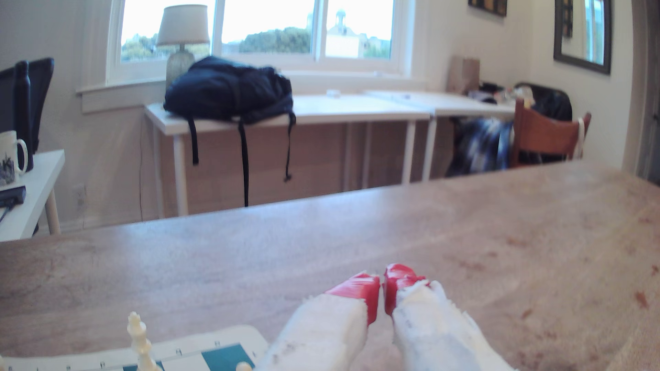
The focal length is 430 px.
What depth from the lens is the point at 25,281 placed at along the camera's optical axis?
0.330m

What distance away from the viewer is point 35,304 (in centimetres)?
30.2

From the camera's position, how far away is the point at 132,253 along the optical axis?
0.439 meters

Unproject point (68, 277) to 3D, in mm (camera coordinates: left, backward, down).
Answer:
(309, -363, 93)

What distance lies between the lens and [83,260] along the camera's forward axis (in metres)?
0.400

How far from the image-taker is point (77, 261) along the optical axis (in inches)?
15.61

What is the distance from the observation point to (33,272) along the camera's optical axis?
35.0cm

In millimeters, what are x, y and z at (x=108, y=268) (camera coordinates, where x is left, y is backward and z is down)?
(266, -398, 84)

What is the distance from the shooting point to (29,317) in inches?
10.94

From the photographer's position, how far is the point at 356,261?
0.483 m

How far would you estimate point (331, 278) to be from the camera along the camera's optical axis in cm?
44.2
